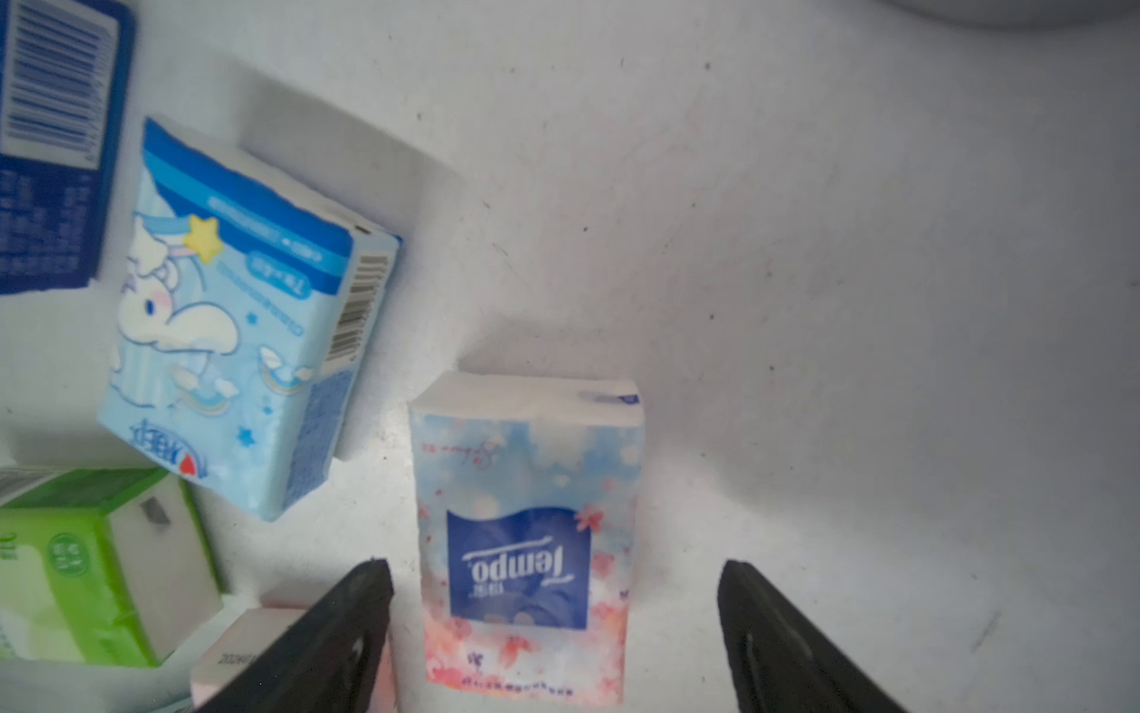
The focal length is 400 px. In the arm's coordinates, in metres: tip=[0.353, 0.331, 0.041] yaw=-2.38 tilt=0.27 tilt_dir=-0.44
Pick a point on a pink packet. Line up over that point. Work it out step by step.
Pink packet: at (523, 530)
Where the gripper would land: (557, 584)
Gap right in the image ≈ -0.007 m
Gap up in the image ≈ 0.015 m
Image right, in the arm's axes = (cos(yaw), sin(yaw)) = (cos(-2.38), sin(-2.38)) = (-0.724, -0.690)
Image up, in the arm's axes = (-sin(yaw), cos(yaw)) = (0.690, -0.724)
Move = gap right × image right + gap up × image up = -0.007 × (-0.724, -0.690) + 0.015 × (0.690, -0.724) = (0.015, -0.006) m
Target = tip + move = (0.353, 0.331) + (0.015, -0.006) = (0.368, 0.325) m
Length of the move = √(0.015² + (-0.006)²) = 0.016 m
Already lined up (within 0.02 m)? 0.016 < 0.02, so yes
